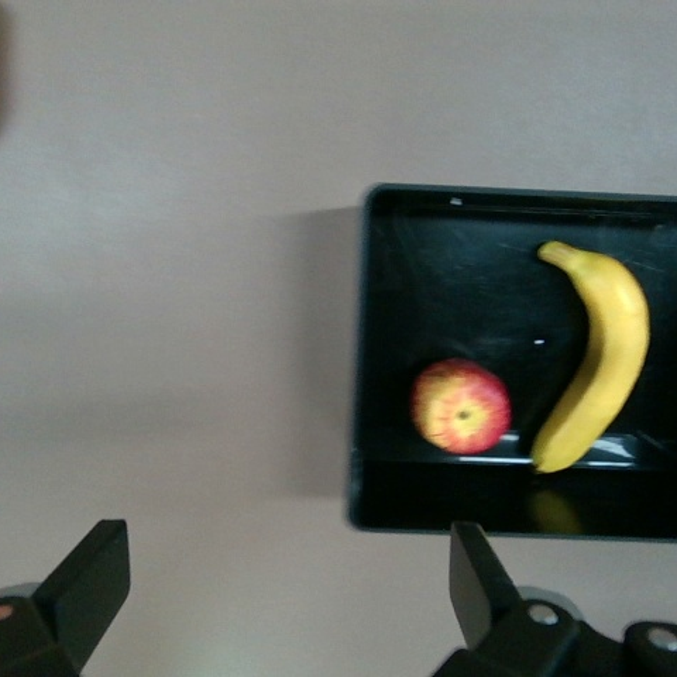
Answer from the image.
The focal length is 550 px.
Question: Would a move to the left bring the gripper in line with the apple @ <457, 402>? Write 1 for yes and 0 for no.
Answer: 0

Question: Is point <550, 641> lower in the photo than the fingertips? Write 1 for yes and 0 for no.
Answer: 1.

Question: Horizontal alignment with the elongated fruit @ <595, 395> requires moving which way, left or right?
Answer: Easy: right.

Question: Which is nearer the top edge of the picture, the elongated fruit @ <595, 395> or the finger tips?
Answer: The elongated fruit @ <595, 395> is closer to the top edge than the finger tips.

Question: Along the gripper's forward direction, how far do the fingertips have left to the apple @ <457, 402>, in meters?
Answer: About 0.241 meters, forward only.

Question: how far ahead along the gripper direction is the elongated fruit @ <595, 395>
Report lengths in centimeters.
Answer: Estimated 27.1 centimeters.

